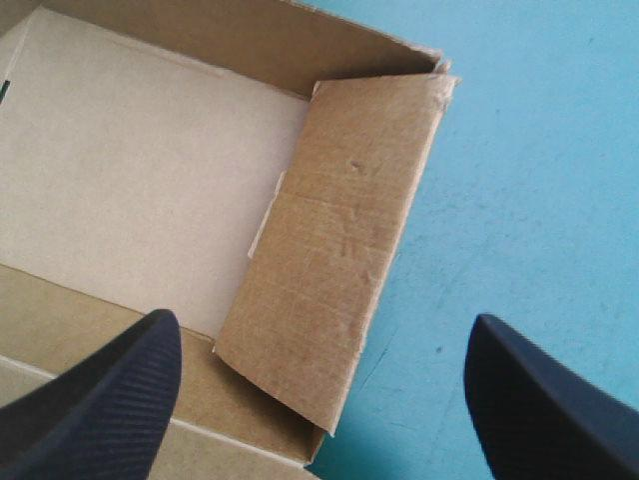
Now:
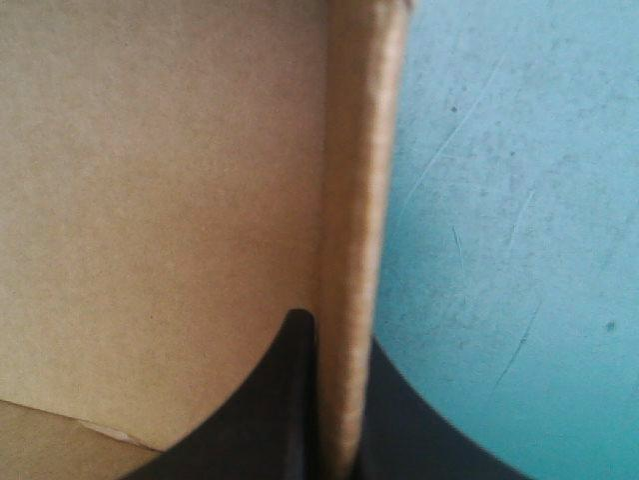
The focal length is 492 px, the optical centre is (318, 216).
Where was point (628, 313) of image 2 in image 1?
[450, 342]
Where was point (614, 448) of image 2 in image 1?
[439, 440]
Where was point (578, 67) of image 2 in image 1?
[427, 188]
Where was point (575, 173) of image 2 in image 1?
[422, 249]
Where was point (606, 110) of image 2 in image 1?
[442, 215]
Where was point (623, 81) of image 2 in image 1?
[452, 200]
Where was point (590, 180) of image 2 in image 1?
[431, 254]
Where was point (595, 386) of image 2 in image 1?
[428, 391]
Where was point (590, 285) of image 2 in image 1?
[427, 321]
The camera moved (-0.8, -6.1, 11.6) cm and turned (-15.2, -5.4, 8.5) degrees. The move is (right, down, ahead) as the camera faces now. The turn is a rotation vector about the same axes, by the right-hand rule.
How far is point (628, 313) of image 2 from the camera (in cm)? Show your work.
Match in image 1: (450, 342)
Lens distortion: small
Without the rotation = (450, 342) rotated by (15.2, 5.4, -8.5) degrees = (505, 187)
Parallax in y = 187 − 313 = -126 px
Pixels from centre = 187 − 216 = -29 px
Depth = (focal length × move down − pixels from centre × move ahead) ÷ parallax = (492 × (-6.1) − (-29) × 11.6) ÷ (-126) = (-3001.2 − (-336.4)) ÷ (-126) = -2664.8 ÷ (-126) = 21.1 cm
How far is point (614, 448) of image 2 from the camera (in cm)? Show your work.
Match in image 1: (439, 440)
Lens distortion: small
Without the rotation = (439, 440) rotated by (15.2, 5.4, -8.5) degrees = (500, 279)
Parallax in y = 279 − 448 = -169 px
Pixels from centre = 279 − 216 = 63 px
Depth = (focal length × move down − pixels from centre × move ahead) ÷ parallax = (492 × (-6.1) − 63 × 11.6) ÷ (-169) = (-3001.2 − 730.8) ÷ (-169) = -3732 ÷ (-169) = 22.1 cm
